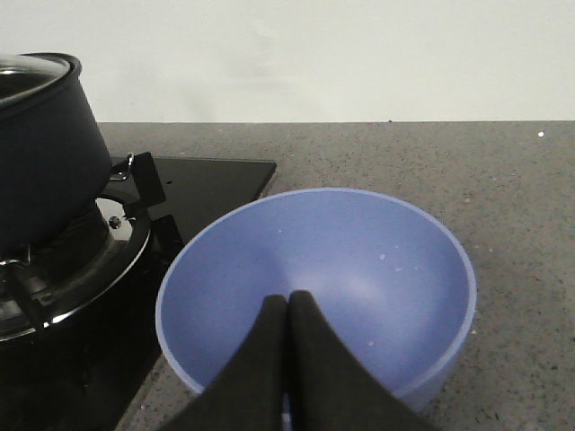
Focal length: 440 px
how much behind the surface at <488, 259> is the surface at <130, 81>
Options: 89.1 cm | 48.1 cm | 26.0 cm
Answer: 26.0 cm
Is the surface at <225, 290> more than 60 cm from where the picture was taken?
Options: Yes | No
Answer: No
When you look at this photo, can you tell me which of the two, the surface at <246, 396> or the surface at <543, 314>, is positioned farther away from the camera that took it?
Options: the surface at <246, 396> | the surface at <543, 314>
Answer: the surface at <543, 314>
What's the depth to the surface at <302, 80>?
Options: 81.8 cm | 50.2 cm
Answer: 50.2 cm
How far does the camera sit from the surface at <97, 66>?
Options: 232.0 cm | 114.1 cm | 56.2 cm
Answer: 56.2 cm
